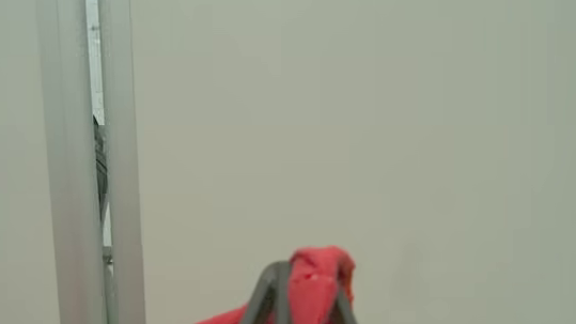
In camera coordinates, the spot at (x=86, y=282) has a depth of 20 inches.
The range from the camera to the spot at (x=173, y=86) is 20 inches.
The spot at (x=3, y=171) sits 20 inches from the camera.
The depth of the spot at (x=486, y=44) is 20 inches.
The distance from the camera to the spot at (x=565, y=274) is 19 inches.
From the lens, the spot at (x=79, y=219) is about 20 inches away.
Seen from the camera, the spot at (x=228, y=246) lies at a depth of 20 inches.
